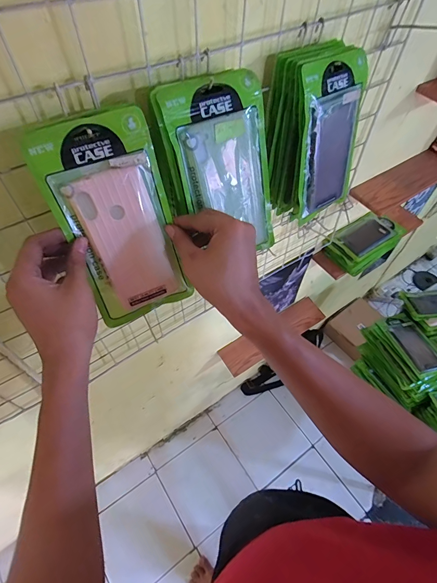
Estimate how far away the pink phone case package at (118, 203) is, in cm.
34.2
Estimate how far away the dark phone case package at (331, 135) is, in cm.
45.8
